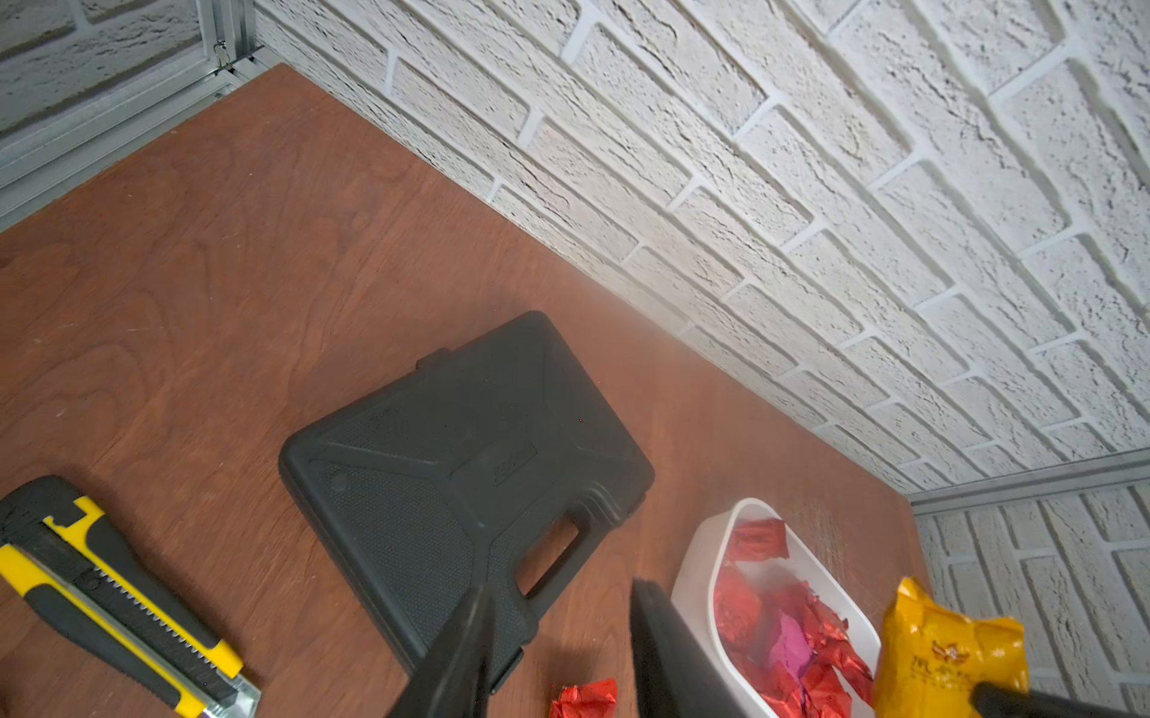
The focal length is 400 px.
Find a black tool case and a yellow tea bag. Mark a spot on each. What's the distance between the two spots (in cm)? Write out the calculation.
Black tool case: at (433, 480), depth ≈ 26.7 cm
Yellow tea bag: at (944, 651), depth ≈ 27.2 cm
Difference across the image ≈ 36.2 cm
Depth difference = 27.2 - 26.7 = 0.5 cm
Straight-line distance = √(difference across the image² + depth difference²) = √(36.2² + 0.5²) = 36.2 cm
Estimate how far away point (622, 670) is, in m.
0.345
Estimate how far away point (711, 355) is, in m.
0.623
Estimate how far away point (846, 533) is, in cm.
59.8
